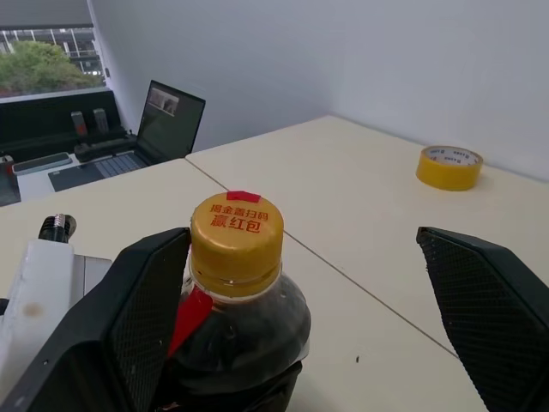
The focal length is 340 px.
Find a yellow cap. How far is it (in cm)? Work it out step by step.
Pixel: (237, 227)
Edge pixels: (235, 296), (237, 192)
Apparent span = √((237 − 235)² + (296 − 192)²) = 104 px
Actual span ≈ 3.0 cm
Distance = focal length × actual span ÷ apparent span = 340 × 3.0 ÷ 104 = 9.8 cm
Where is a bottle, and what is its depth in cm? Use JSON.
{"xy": [241, 348], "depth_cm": 10.1}
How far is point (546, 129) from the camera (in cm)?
46.6
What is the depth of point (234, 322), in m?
0.101
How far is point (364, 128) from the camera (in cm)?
68.2
